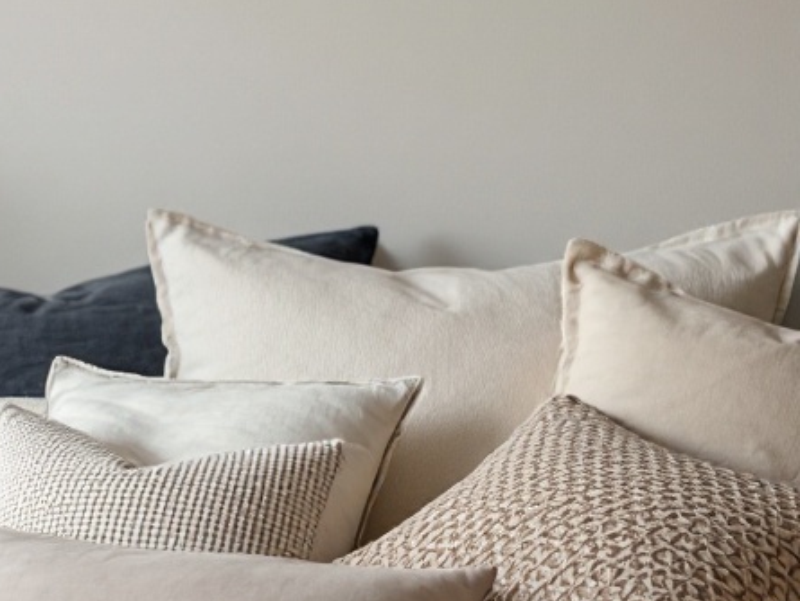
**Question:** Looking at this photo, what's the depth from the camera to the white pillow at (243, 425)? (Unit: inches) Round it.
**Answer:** 112 inches.

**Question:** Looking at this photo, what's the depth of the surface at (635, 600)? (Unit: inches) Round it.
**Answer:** 95 inches.

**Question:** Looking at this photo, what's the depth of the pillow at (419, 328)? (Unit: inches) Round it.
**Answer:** 118 inches.

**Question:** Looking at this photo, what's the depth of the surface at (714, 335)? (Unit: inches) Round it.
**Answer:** 110 inches.

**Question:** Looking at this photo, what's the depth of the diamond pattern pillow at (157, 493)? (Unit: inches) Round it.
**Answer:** 105 inches.

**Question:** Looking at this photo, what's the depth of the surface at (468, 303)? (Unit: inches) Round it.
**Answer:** 119 inches.

